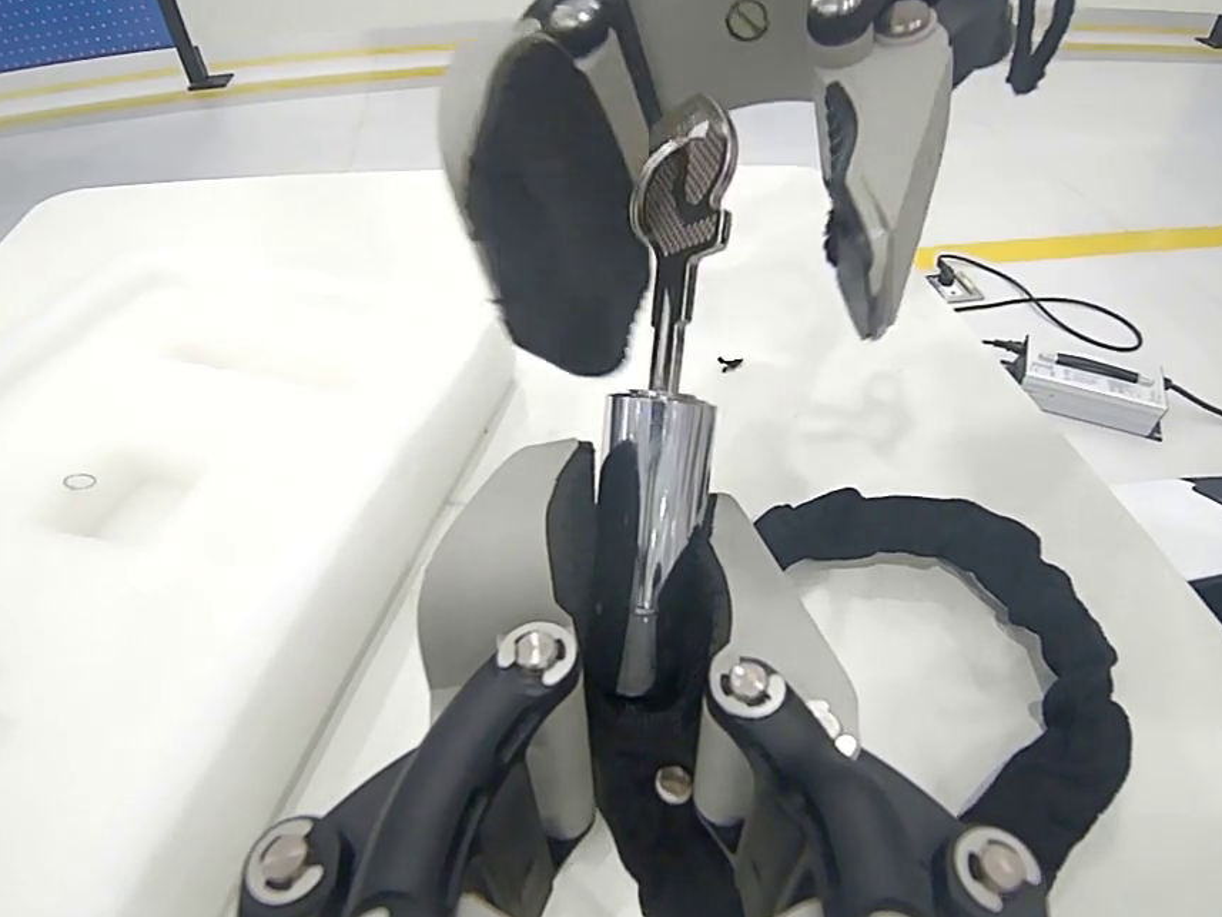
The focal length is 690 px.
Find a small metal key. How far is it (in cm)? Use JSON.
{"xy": [679, 191], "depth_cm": 11.3}
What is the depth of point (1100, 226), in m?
1.848
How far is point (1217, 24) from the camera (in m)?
3.056
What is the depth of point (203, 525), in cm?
22.8
